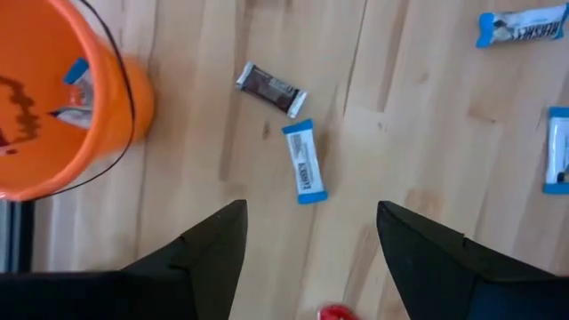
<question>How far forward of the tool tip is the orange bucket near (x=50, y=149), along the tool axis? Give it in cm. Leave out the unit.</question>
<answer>17.9</answer>
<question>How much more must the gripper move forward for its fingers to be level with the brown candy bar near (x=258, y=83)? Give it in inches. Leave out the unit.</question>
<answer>9.1</answer>
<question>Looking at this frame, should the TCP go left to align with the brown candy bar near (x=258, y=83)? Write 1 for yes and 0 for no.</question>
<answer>1</answer>
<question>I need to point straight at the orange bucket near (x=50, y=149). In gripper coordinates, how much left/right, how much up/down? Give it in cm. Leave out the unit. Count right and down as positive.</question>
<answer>-25.1, 3.1</answer>
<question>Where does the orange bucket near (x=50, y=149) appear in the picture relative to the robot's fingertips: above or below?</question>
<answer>above</answer>
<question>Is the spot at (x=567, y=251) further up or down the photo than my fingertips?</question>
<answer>down</answer>
